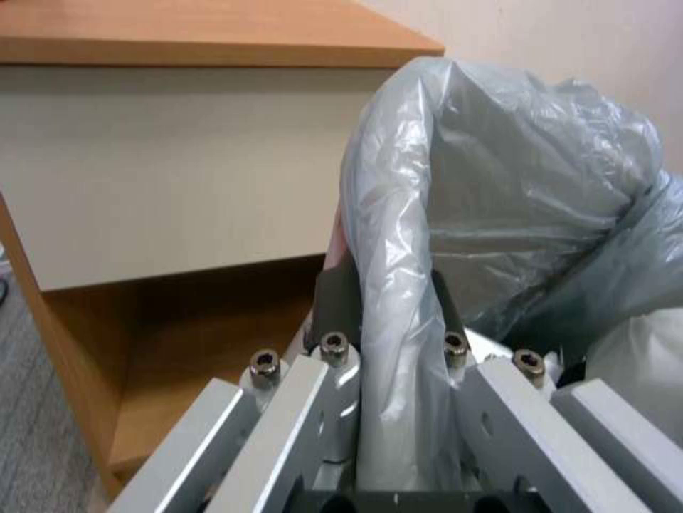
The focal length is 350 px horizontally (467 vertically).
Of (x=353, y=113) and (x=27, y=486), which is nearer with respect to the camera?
(x=353, y=113)

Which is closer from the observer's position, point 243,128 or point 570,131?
point 570,131

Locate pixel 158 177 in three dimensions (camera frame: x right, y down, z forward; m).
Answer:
(-0.156, -0.050, 0.297)

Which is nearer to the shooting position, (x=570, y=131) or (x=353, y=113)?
(x=570, y=131)

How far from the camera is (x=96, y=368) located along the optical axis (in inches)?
16.33

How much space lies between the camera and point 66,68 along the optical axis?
24.5 cm

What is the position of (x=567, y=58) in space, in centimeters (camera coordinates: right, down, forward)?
(50.0, -32.5, 75.8)

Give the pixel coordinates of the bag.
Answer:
(498, 177)

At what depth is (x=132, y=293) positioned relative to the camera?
55.8 centimetres

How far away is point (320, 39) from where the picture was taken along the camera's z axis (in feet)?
0.948

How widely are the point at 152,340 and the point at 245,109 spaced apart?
1.309ft

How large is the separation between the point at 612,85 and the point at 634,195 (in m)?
0.901

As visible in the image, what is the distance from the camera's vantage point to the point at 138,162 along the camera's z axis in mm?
288

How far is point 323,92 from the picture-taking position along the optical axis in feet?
0.986

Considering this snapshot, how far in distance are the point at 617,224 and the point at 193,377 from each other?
0.524m

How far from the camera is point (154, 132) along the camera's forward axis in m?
0.281

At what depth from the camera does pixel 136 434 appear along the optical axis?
45.3 cm

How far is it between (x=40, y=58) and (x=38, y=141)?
0.173 ft
